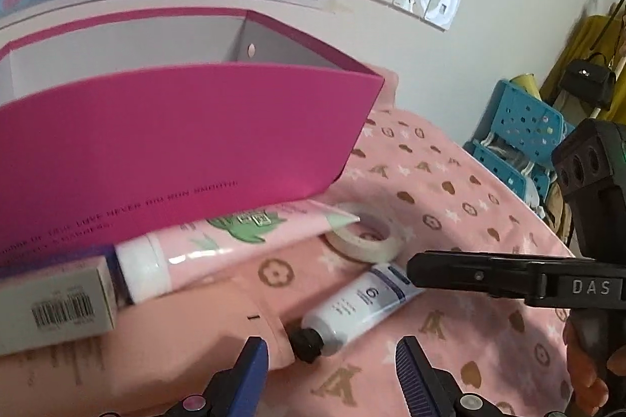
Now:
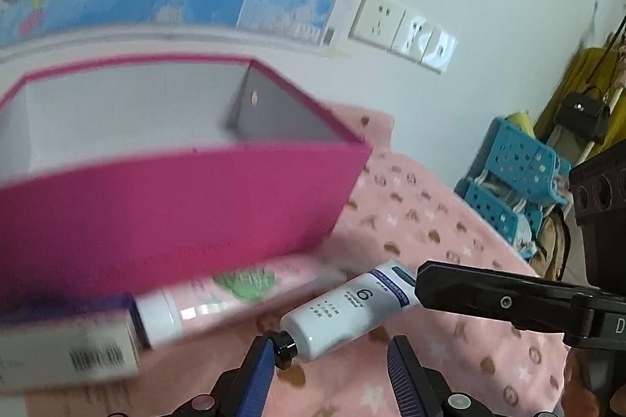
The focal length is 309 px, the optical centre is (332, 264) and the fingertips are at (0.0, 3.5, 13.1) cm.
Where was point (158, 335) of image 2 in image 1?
[141, 286]
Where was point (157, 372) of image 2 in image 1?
[138, 329]
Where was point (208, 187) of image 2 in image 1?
[201, 111]
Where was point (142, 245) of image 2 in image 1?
[127, 187]
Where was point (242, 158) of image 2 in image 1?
[240, 77]
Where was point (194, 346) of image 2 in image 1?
[183, 297]
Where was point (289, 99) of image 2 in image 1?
[291, 42]
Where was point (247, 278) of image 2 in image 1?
[246, 219]
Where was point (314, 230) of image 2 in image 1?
[321, 173]
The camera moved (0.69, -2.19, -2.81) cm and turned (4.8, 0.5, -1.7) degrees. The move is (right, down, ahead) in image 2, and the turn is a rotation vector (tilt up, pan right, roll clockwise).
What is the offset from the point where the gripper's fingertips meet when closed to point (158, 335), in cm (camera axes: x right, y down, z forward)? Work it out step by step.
Match in image 1: (141, 286)
Lens distortion: too large to triangulate
Estimated depth ≈ 15.0 cm
Right of the camera ≈ -9.7 cm
Down from the camera ≈ 4.0 cm
From the fingertips = (right, down, depth) − fingertips = (-9.7, 4.0, 15.0) − (0.0, 3.5, 13.1) = (-9.7, 0.5, 1.9) cm
Would closing now pinch that exact spot? no
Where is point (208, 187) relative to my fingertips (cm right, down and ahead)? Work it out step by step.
Match in image 1: (201, 111)
Lens distortion: too large to triangulate
Estimated depth ≈ 15.9 cm
Right of the camera ≈ -6.9 cm
Down from the camera ≈ -4.3 cm
From the fingertips = (right, down, depth) − fingertips = (-6.9, -4.3, 15.9) − (0.0, 3.5, 13.1) = (-6.9, -7.8, 2.8) cm
Would closing now pinch that exact spot? no
